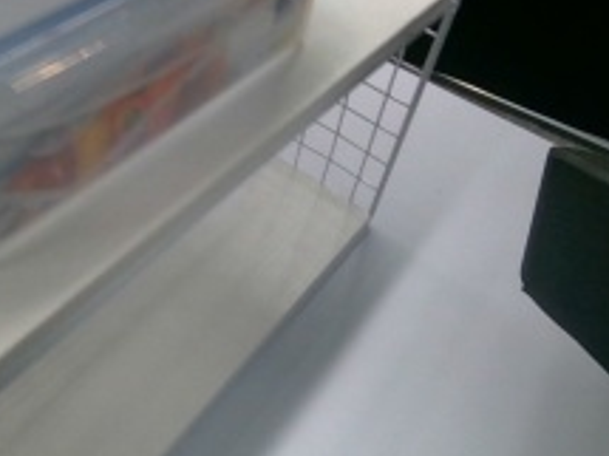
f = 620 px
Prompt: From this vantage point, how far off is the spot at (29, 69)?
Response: Approx. 5.1 in.

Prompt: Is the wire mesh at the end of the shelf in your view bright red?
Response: No, it's white.

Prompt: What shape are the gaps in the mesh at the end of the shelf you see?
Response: Square

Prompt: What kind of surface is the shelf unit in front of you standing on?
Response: A smooth, pale surface

